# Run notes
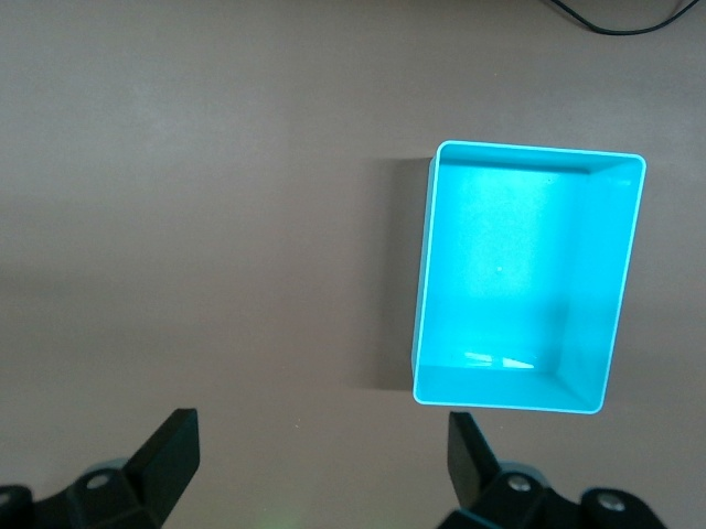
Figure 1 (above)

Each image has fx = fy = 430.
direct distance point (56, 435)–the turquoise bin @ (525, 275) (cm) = 75.6
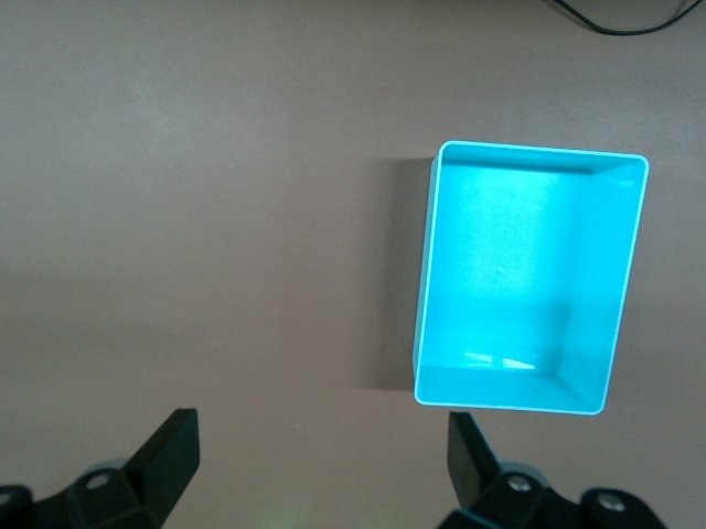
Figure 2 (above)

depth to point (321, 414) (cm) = 65.1
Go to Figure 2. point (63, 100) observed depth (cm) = 57.1
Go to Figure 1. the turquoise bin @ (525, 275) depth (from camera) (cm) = 61.7
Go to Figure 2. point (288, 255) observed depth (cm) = 60.8
